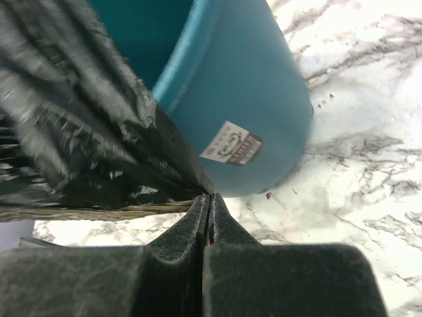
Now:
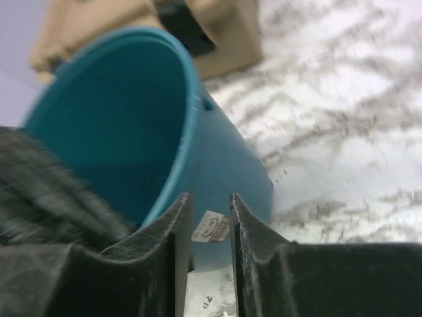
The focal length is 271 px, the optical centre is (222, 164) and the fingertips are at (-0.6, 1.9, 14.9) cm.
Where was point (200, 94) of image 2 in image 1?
out of view
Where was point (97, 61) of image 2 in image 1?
out of view
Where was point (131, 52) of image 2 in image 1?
out of view
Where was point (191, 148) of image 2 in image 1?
[205, 14]
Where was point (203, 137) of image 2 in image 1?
[224, 6]
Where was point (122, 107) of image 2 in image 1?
out of view
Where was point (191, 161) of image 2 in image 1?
[205, 37]
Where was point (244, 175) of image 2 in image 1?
[279, 86]
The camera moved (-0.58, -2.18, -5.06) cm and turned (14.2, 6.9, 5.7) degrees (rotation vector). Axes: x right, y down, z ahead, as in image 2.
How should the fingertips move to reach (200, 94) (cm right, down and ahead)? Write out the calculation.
In image 1: out of view, so can't triangulate
Estimated depth: about 19.6 cm
Right of the camera = (x - centre x) * depth / focal length = (200 - 222) * 19.6 / 271 = -1.6 cm
Down from the camera = (y - centre y) * depth / focal length = (94 - 164) * 19.6 / 271 = -5.1 cm
Offset = (right, down, depth) - fingertips = (-1.6, -5.1, 19.6) - (-0.6, 1.9, 14.9) = (-1.0, -7.0, 4.7) cm
Between the fingers? no
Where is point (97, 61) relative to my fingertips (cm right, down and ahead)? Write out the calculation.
In image 1: out of view, so can't triangulate
Estimated depth: about 29.8 cm
Right of the camera: about -13.9 cm
Down from the camera: about -11.4 cm
Offset = (right, down, depth) - fingertips = (-13.9, -11.4, 29.8) - (-0.6, 1.9, 14.9) = (-13.3, -13.3, 14.9) cm
Between the fingers? no
